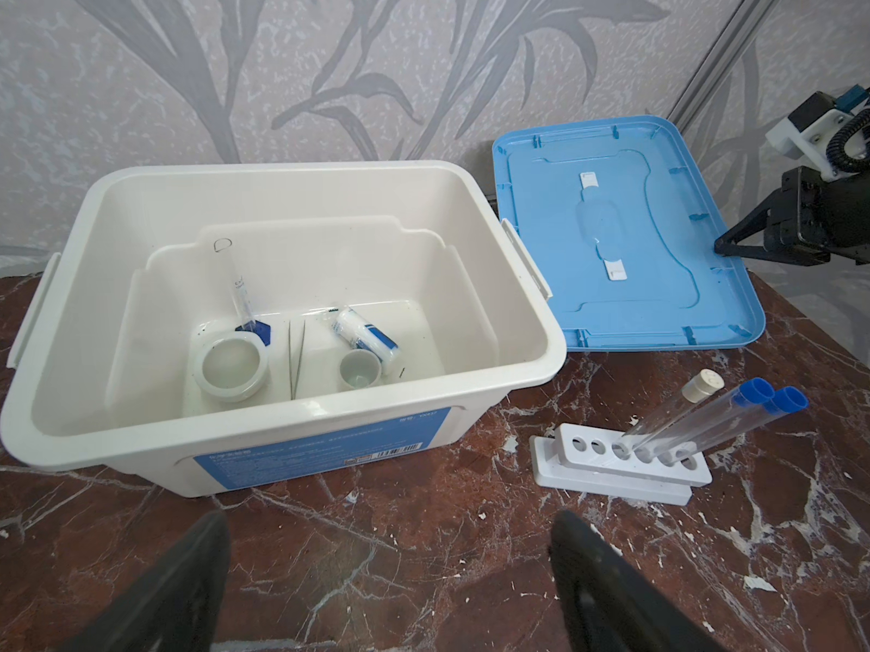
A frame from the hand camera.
the location of the small white ceramic cup at pixel [360, 369] relative to the white blue-labelled bottle at pixel [367, 338], in camera left/right, up/down, forward/back: 7 millimeters to the left, 32 millimeters down and 2 millimeters back
Vertical direction in the photo, the small white ceramic cup at pixel [360, 369] to the white six-hole rack at pixel [598, 480]: down.
Compared with the white six-hole rack at pixel [598, 480], the jaws are further to the left in the image.
